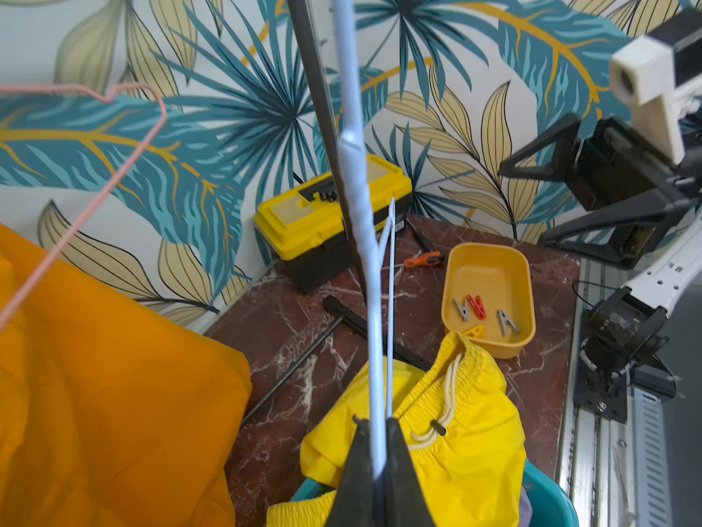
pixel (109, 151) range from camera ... 51.9 cm
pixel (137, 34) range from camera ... 51.0 cm
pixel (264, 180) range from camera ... 78.7 cm
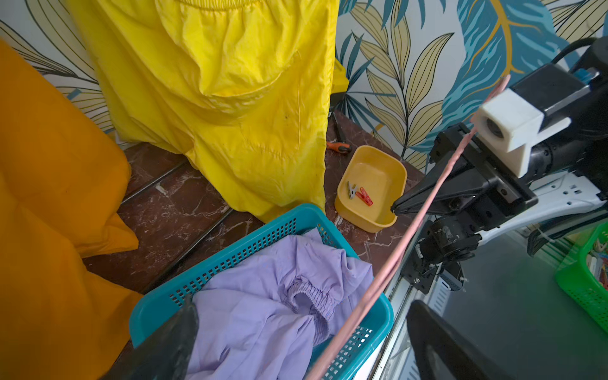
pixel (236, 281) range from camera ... 38.4 cm
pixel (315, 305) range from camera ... 36.6 cm
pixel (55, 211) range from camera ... 33.7 cm
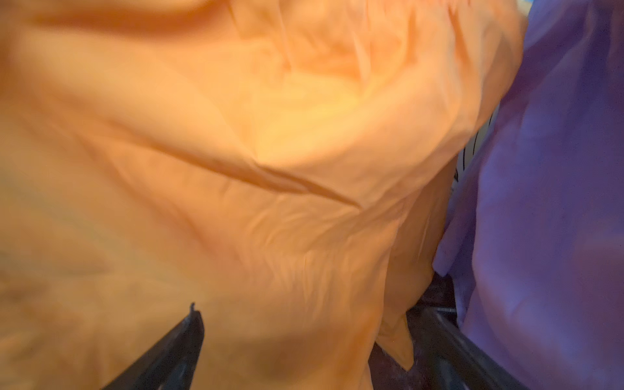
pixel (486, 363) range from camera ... 6.5 cm
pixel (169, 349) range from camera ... 7.2 cm
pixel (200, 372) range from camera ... 15.9 cm
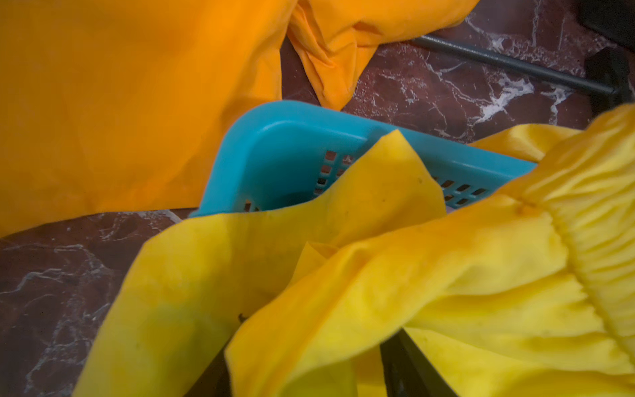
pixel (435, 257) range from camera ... 7.0 cm
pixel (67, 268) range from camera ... 17.5 cm
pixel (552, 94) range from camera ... 29.0 cm
